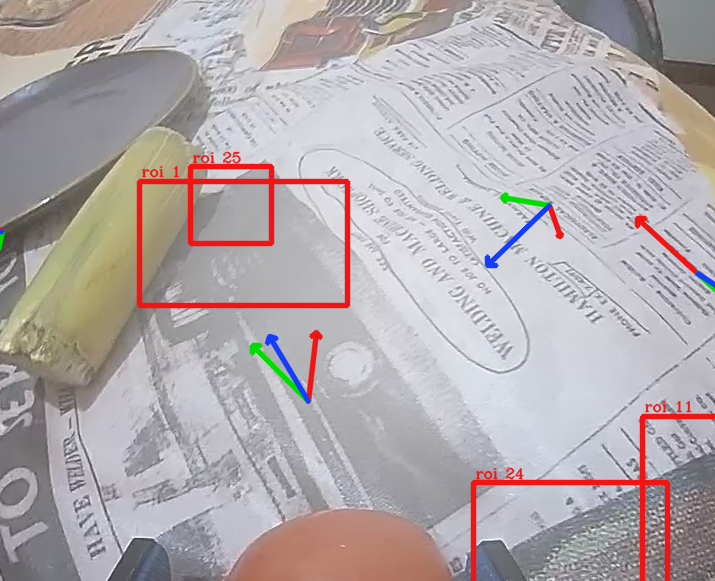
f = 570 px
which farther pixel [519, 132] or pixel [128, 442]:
Pixel [519, 132]
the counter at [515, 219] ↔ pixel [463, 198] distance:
2.1 cm
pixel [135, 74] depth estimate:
31.3 cm
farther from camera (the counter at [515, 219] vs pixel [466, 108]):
Pixel [466, 108]
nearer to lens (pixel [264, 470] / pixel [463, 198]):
Pixel [264, 470]
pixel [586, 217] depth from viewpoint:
19.1 cm
